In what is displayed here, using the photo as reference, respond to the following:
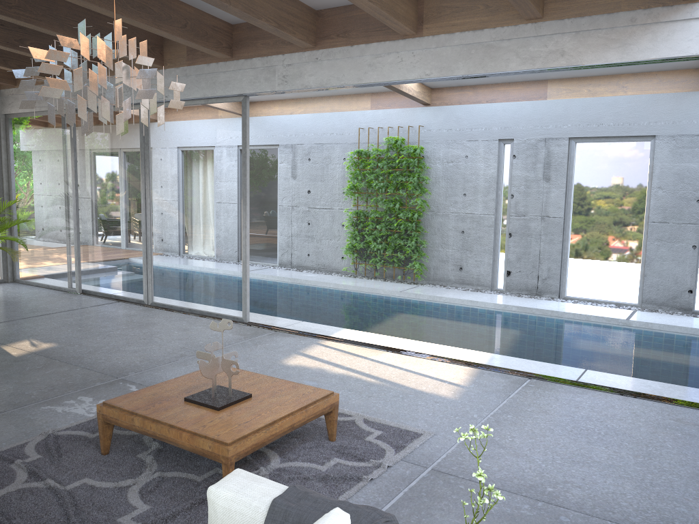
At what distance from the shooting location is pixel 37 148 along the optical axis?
30.8 feet

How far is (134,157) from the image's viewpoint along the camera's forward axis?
327 inches

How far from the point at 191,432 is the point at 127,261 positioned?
5.81 metres

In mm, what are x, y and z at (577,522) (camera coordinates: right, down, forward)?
(1184, 1351, 3139)

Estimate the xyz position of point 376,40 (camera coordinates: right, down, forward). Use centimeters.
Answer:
(27, -218, 595)

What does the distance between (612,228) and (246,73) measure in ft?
18.9

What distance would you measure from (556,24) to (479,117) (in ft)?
15.9

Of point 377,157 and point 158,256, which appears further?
point 377,157

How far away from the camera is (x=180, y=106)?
3.15 m

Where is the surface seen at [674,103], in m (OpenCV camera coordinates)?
(4.49, -2.19, 8.36)

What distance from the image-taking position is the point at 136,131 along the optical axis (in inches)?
324

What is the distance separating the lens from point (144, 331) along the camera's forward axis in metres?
6.96

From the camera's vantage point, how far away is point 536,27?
5.13 m

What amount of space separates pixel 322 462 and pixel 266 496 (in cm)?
145

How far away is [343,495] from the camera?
3.35m

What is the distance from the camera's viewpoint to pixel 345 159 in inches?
446

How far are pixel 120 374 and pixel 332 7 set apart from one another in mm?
4136

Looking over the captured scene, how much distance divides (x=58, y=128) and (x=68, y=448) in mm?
6596

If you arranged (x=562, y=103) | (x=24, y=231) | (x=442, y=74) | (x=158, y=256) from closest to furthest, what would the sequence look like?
(x=442, y=74) < (x=158, y=256) < (x=562, y=103) < (x=24, y=231)

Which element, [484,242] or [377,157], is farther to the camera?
[377,157]

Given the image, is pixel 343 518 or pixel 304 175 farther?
pixel 304 175

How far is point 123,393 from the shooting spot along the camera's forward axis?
4.91 metres

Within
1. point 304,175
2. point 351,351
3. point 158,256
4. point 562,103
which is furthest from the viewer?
point 304,175
